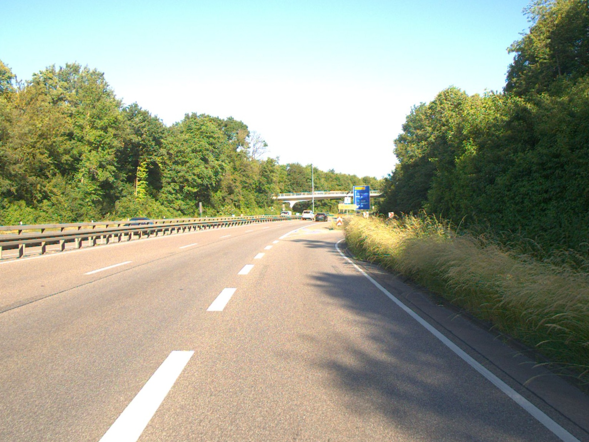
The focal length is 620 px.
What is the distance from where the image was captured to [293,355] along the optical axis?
683 cm

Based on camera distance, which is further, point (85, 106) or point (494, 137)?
point (85, 106)

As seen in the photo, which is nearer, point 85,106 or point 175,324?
point 175,324

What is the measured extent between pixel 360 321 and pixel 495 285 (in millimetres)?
2289

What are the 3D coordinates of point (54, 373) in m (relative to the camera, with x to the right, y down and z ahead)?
(-2.25, 1.36, 5.85)

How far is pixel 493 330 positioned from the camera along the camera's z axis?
27.7 feet

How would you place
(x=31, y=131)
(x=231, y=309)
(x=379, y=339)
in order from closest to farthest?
(x=379, y=339)
(x=231, y=309)
(x=31, y=131)

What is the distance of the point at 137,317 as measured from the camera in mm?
9070

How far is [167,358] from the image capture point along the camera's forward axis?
21.6 feet

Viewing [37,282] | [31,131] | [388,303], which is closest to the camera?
[388,303]

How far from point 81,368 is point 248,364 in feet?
5.41

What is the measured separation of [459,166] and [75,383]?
21766 mm

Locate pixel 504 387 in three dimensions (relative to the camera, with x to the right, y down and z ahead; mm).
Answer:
(1893, 1428, 5623)

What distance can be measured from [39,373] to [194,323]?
115 inches

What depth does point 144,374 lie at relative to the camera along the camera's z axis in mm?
5966

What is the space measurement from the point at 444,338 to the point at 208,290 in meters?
5.79

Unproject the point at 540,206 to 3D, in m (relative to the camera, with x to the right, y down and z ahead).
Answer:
(6.63, -0.36, 16.76)

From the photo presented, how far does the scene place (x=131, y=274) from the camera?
15427 millimetres

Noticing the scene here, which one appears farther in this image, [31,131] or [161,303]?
[31,131]

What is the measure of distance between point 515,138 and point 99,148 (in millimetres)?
66530

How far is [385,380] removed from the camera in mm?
5871

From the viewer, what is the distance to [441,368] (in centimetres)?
634

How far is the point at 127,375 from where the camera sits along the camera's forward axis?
5881mm
